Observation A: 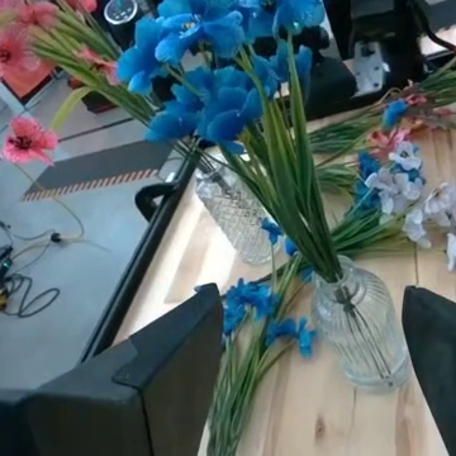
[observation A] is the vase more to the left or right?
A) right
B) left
A

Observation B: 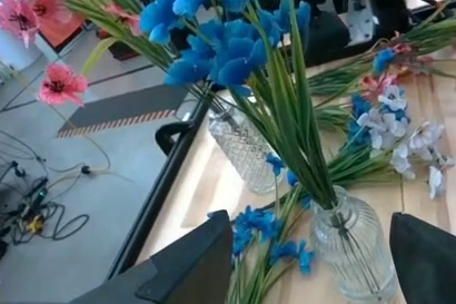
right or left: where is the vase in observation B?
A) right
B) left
A

